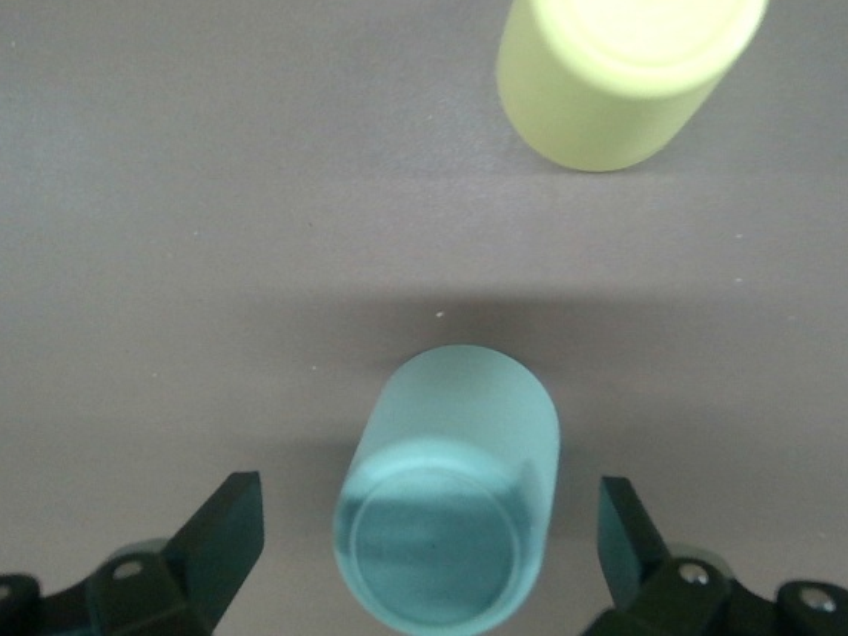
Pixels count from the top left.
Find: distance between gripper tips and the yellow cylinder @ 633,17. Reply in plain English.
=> Measured from the fingertips, the yellow cylinder @ 633,17 is 13.5 centimetres away.
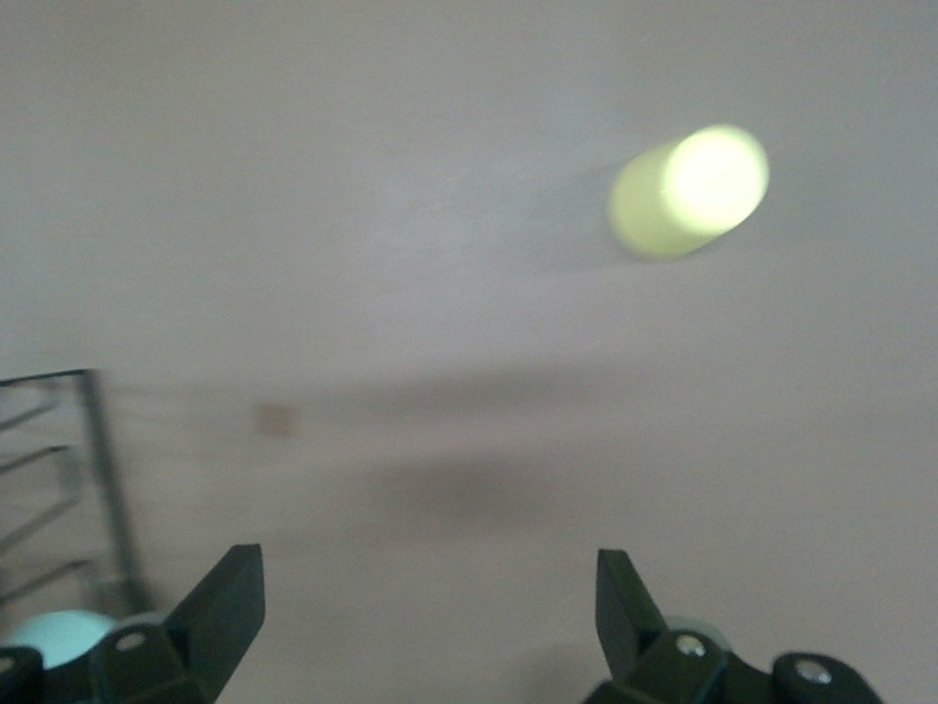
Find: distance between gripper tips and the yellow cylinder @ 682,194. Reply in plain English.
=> Measured from the fingertips, the yellow cylinder @ 682,194 is 24.7 centimetres away.
